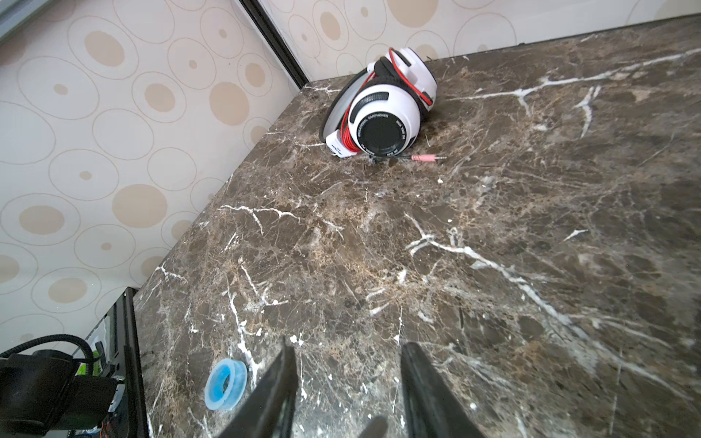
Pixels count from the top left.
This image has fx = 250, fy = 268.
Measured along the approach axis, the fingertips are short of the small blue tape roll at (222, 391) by 12 cm.
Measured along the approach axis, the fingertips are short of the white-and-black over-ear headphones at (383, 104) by 26 cm.
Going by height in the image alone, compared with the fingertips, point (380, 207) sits higher.
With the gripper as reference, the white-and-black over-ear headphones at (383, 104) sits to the right.
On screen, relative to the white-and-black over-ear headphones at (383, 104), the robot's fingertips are lower.
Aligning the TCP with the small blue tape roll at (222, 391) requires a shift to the left.
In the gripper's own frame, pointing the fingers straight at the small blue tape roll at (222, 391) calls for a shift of 15 cm to the left and 23 cm down.
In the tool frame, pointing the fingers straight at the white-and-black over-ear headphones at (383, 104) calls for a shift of 4 cm to the right and 7 cm up.
